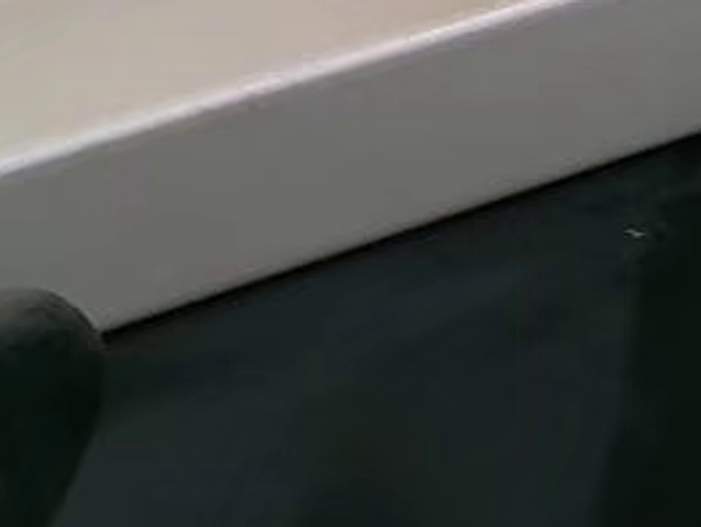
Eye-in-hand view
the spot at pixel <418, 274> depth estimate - 155 millimetres
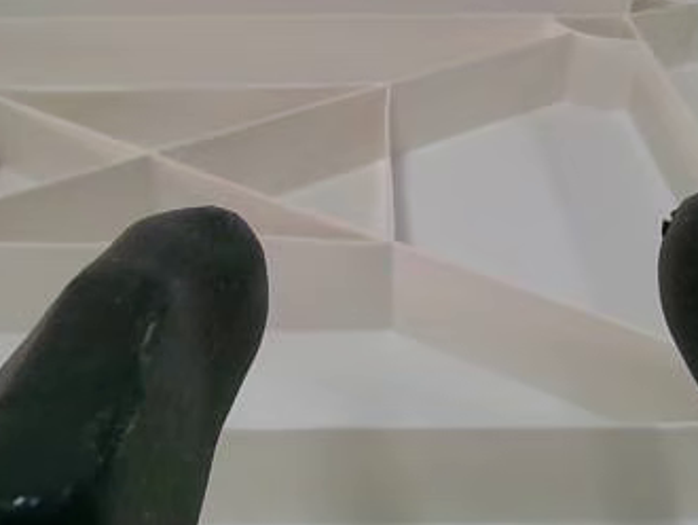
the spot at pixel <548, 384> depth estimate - 229 millimetres
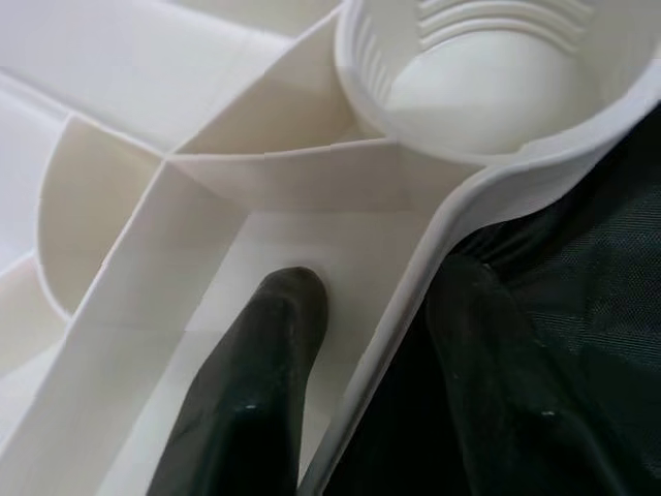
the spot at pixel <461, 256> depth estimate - 81 millimetres
